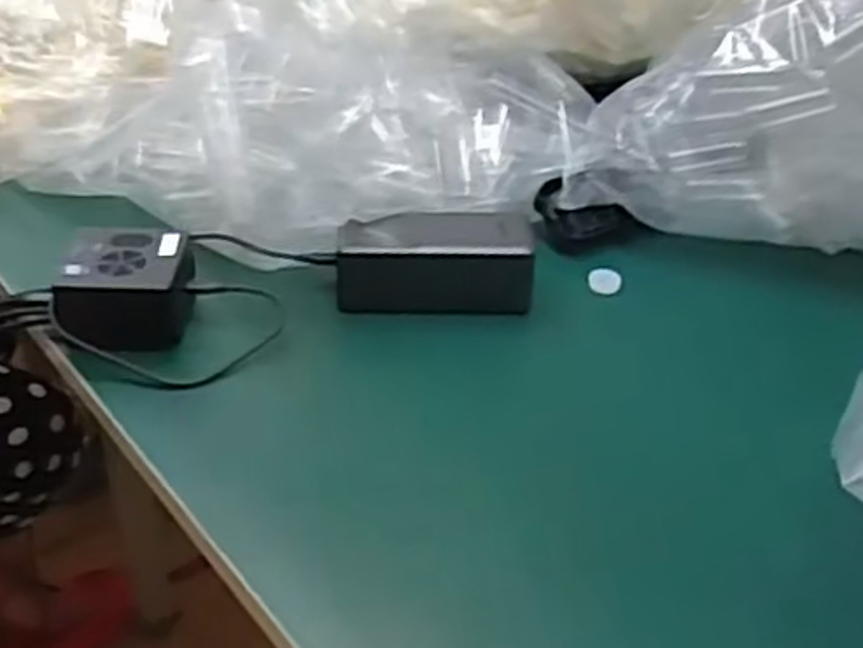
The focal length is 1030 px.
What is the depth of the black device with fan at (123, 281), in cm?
68.0
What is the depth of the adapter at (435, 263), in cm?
69.8
